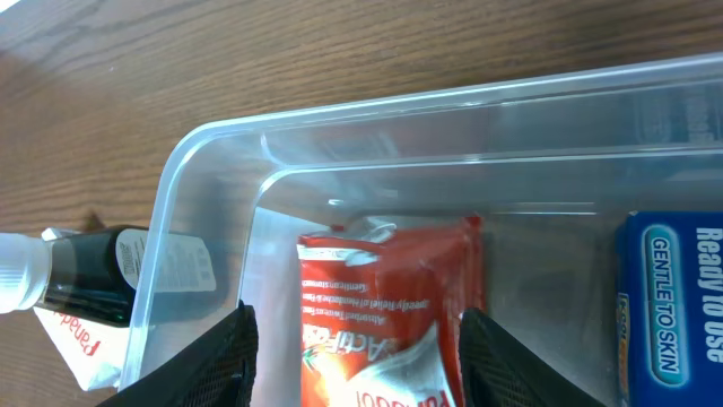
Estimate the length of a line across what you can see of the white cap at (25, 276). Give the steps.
Physical size ~ 2.8 cm
Edge pixels: (25, 236), (25, 309)
Size in the image = 309 - 236 = 73 px
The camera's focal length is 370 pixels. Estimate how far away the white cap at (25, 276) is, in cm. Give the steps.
Depth = focal length * physical size / size in the image = 370 * 2.8 / 73 = 14.2 cm
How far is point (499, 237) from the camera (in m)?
0.155
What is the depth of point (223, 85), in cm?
25.8
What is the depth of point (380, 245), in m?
0.128
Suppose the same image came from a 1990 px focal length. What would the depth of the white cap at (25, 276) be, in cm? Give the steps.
Depth = focal length * physical size / size in the image = 1990 * 2.8 / 73 = 76.3 cm
